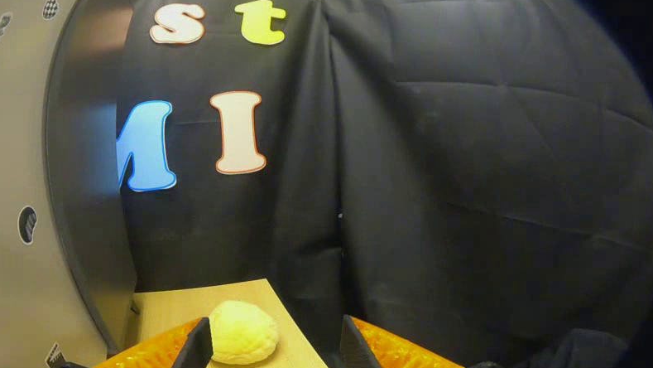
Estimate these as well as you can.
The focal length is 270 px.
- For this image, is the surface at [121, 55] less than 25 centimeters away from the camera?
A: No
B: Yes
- A
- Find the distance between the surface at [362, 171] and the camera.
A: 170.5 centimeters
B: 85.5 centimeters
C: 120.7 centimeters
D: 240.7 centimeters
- B
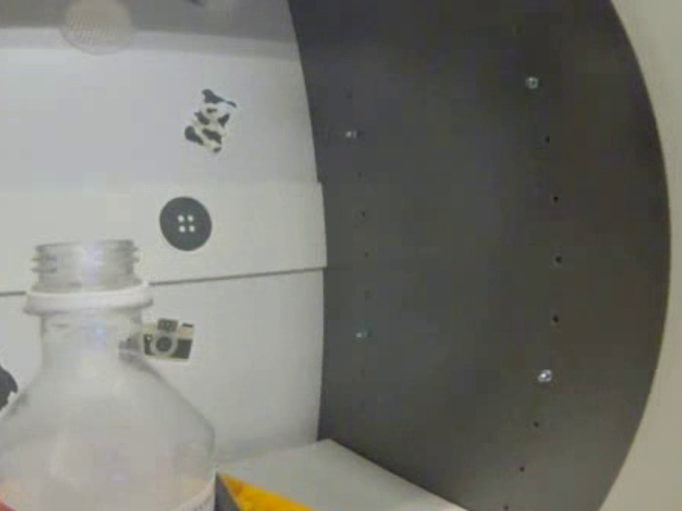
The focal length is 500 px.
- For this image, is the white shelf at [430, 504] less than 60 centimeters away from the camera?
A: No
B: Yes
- B
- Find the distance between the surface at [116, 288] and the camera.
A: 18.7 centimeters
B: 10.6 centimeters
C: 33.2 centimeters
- B
